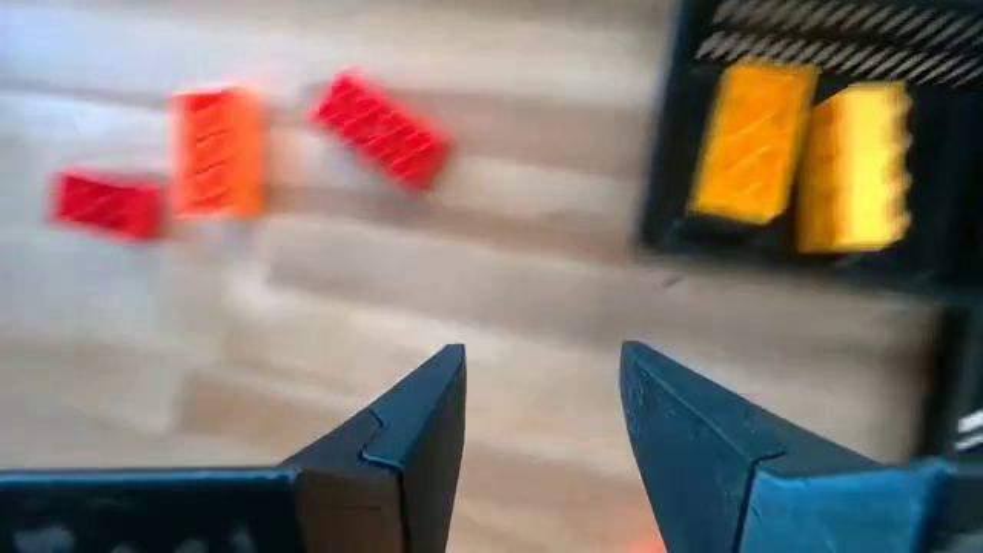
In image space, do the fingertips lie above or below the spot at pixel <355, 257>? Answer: The fingertips appear below the spot at pixel <355, 257> in the picture.
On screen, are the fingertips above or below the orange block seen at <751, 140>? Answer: The fingertips appear below the orange block seen at <751, 140> in the camera image.
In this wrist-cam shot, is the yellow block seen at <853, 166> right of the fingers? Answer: Yes.
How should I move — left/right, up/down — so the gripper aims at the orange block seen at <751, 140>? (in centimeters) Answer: It needs 10.1 cm to the right and 3.6 cm up.
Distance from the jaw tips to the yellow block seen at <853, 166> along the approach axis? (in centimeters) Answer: 11.3 cm forward.
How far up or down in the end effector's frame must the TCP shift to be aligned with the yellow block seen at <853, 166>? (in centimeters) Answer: The up/down move of the end effector in its own frame that lines it up with the yellow block seen at <853, 166> is 2.7 cm up.
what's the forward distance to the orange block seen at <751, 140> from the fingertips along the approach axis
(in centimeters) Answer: The orange block seen at <751, 140> is 13.2 cm ahead.
